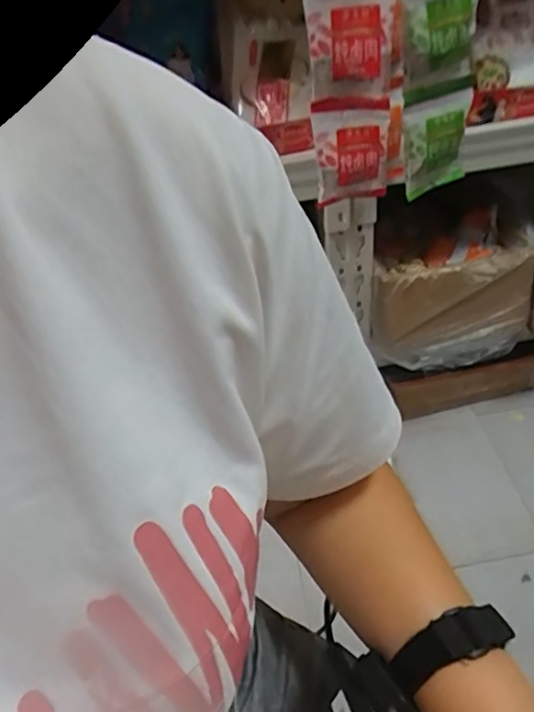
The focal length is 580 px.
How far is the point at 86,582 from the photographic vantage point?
0.180 m

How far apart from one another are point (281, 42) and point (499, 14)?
296 millimetres

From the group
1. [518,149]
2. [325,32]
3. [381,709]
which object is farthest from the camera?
[518,149]

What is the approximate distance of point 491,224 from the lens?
3.359 ft

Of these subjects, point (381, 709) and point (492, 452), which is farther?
point (492, 452)

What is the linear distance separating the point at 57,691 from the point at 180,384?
0.333ft

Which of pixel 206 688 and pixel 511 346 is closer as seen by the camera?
pixel 206 688

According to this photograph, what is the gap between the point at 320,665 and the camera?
0.427 meters

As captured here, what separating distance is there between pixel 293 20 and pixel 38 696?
0.848 metres

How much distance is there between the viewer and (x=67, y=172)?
169 mm

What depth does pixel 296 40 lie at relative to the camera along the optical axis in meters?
0.806

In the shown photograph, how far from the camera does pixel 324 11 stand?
58.2 cm

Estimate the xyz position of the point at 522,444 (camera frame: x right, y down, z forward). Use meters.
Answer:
(0.486, 0.169, 1.091)

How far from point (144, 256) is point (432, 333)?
34.14 inches

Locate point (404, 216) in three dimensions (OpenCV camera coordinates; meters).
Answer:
(0.254, -0.257, 1.078)

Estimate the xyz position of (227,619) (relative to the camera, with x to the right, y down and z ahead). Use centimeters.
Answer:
(-1.5, 9.6, 21.0)

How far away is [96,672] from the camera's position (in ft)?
0.599

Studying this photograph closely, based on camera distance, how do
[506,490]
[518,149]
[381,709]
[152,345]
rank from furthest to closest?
[506,490] → [518,149] → [381,709] → [152,345]

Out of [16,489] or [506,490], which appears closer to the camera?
[16,489]

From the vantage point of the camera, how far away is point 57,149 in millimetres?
168

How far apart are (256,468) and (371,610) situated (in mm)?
158

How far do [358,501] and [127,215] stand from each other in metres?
0.231

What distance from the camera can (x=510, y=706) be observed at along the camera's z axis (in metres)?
0.275
